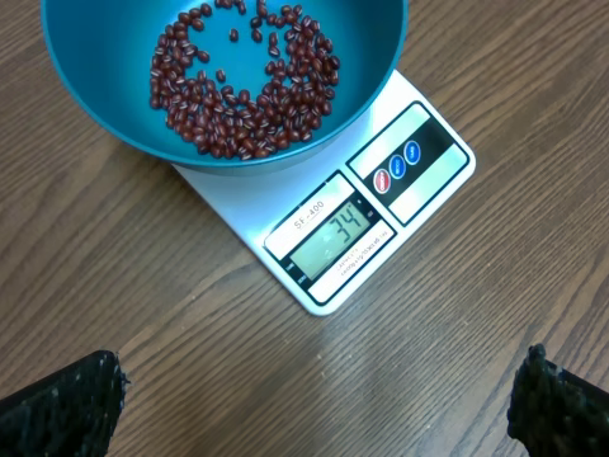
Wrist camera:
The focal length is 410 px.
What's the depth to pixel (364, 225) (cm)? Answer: 25.9 cm.
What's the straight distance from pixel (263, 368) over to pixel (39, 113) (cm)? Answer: 22.7 cm.
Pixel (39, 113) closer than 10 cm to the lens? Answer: No.
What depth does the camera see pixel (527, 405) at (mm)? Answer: 88 mm.
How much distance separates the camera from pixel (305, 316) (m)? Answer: 0.263 m.
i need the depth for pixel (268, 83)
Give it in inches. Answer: 9.8 in.
